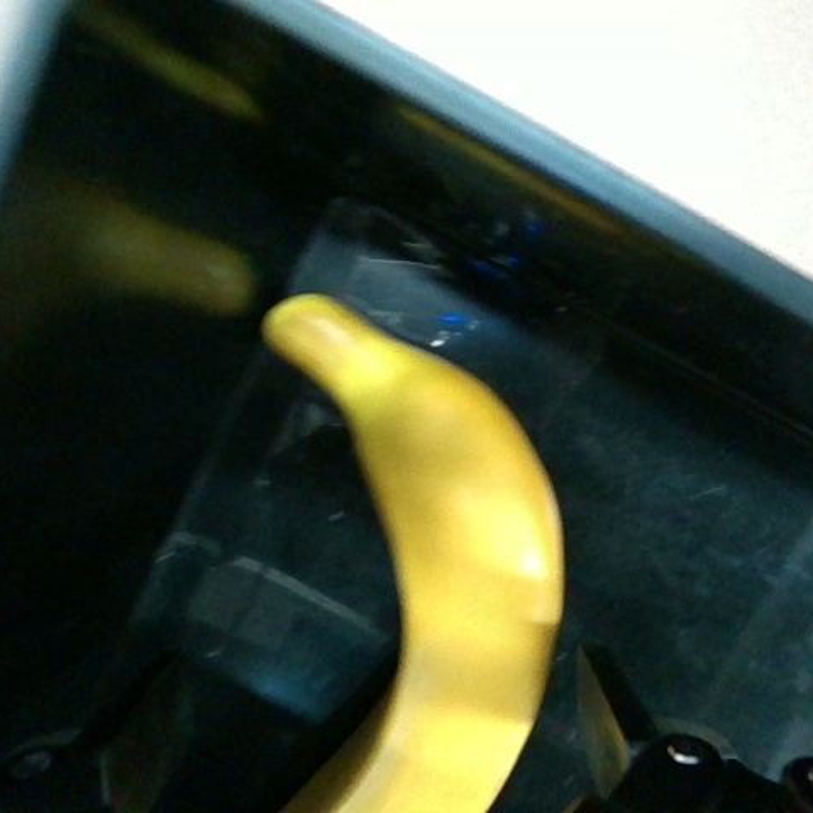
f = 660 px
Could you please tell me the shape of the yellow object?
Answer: It is long and curved, with a narrower tip at the end in view.
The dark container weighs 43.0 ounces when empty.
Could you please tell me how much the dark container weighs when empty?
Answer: The dark container weighs 43.0 ounces when empty.
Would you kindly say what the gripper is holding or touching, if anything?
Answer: The banana lies between the gripper's fingers, but it isn't clear that they are touching it.
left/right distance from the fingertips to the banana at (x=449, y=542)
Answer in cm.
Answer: right: 1.5
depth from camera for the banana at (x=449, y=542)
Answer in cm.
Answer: 14.1
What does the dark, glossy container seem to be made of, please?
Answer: Shiny black plastic, it seems.
